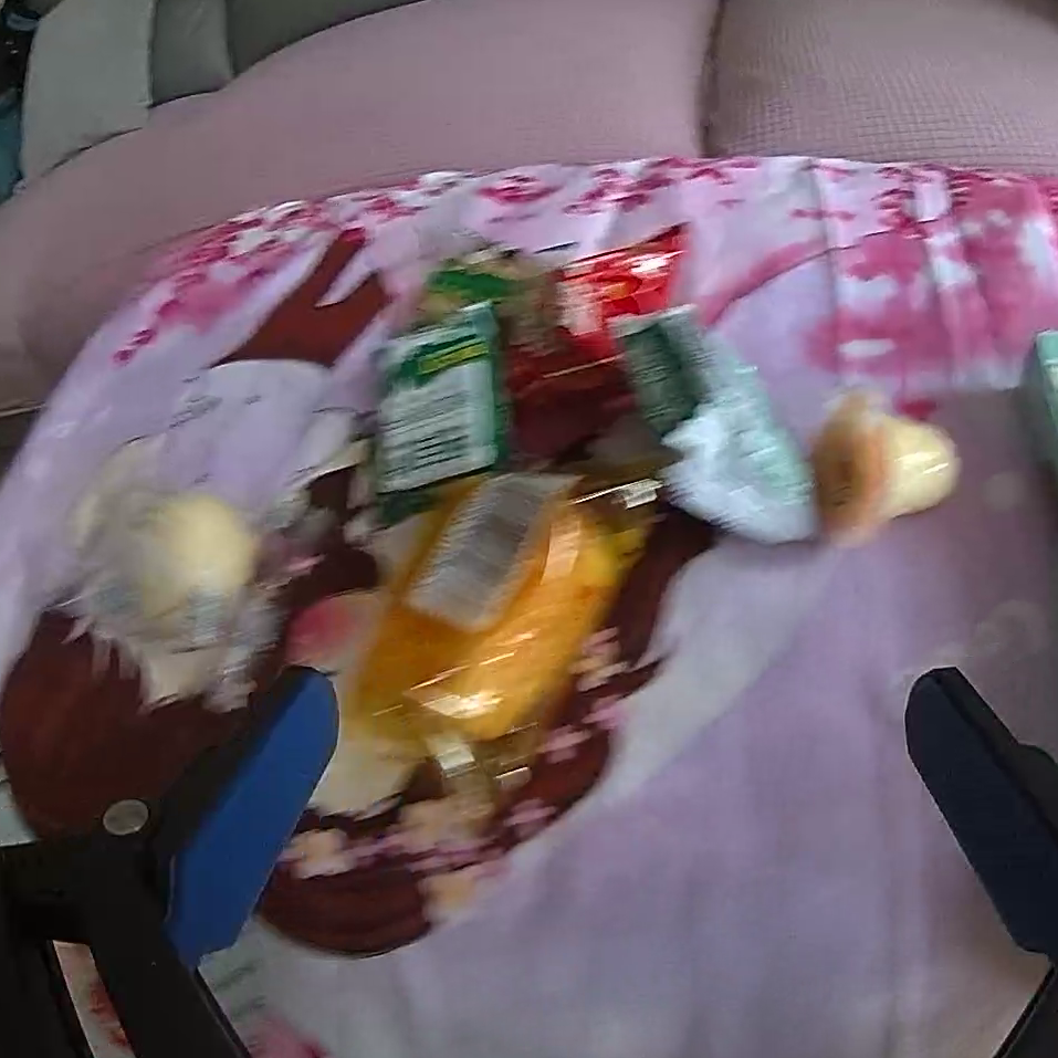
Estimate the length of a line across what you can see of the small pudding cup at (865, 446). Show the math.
Actual size: about 4.0 cm
Opposite edges: (841, 398), (900, 515)
Apparent size = sqrt((900 - 841)^2 + (515 - 398)^2) = 131 px
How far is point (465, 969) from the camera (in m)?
0.148
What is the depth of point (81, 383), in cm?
32.4
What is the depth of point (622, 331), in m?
0.216
